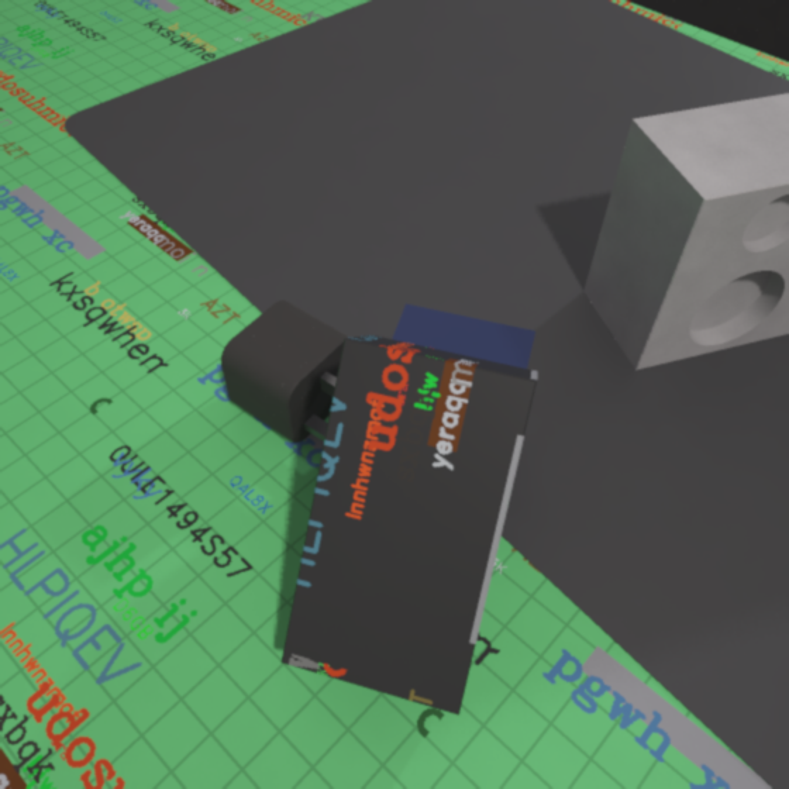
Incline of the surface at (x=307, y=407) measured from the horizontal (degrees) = 89
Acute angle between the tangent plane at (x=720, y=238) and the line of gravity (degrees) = 0
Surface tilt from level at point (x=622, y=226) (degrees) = 90
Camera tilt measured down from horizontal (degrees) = 51
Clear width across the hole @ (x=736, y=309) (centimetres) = 4.6
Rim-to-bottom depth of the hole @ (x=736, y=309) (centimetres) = 1.0
